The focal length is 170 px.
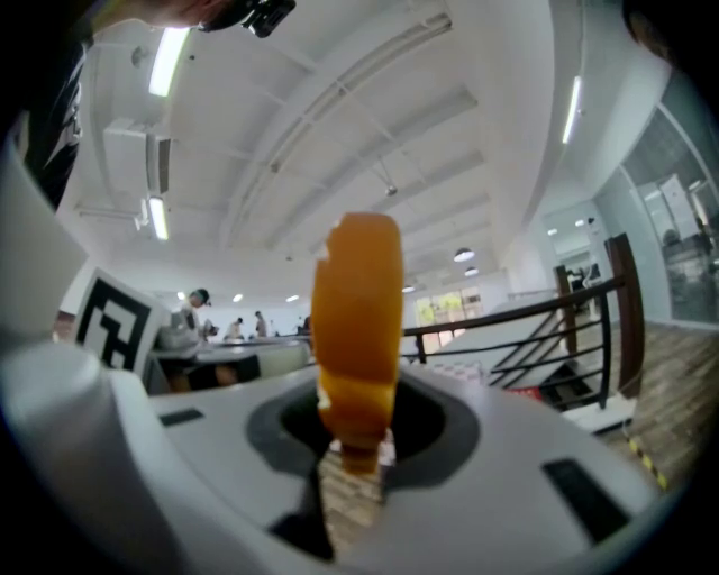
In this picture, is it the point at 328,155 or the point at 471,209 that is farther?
the point at 471,209

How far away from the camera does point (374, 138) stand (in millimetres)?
2049

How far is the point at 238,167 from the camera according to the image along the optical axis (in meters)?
1.903

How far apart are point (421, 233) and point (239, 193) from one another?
4620 millimetres

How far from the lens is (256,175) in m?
1.969

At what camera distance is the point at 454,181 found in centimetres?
301.6

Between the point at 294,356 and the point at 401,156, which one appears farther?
the point at 401,156

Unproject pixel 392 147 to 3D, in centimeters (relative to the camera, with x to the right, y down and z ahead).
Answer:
(44.3, -201.3, 208.4)

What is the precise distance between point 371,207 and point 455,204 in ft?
7.289

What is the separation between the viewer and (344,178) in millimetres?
2643

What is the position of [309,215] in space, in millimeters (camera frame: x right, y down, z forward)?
(-1110, -1430, 3294)

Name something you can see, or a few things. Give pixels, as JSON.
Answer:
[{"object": "bread", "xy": [356, 302]}]

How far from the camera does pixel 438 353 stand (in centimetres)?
115.5

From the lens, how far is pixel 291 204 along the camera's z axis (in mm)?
3129

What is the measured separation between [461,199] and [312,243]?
430.9 cm

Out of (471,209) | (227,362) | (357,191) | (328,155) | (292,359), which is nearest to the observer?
(227,362)

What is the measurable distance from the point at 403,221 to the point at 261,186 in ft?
11.794

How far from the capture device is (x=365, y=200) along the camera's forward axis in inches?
139.08
